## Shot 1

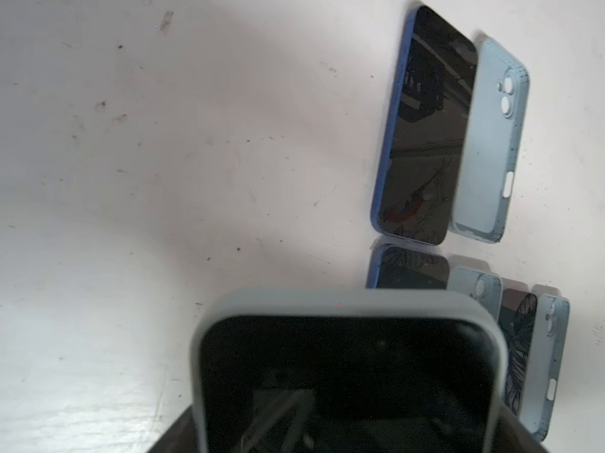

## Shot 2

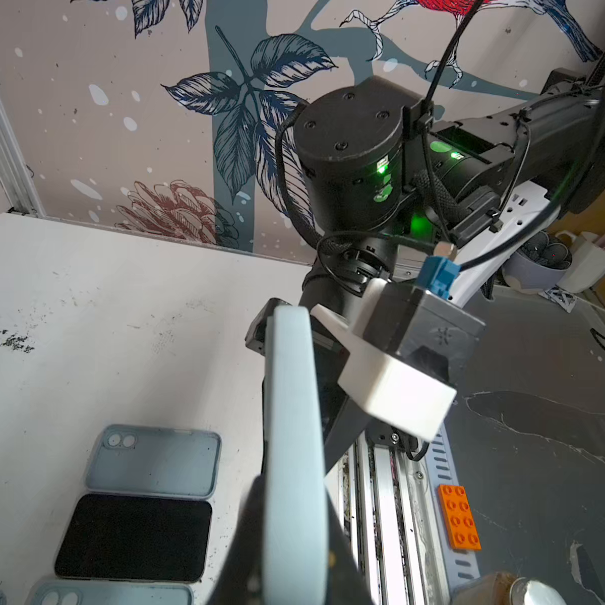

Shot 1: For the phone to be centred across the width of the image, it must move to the left.
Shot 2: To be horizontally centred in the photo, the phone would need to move right.
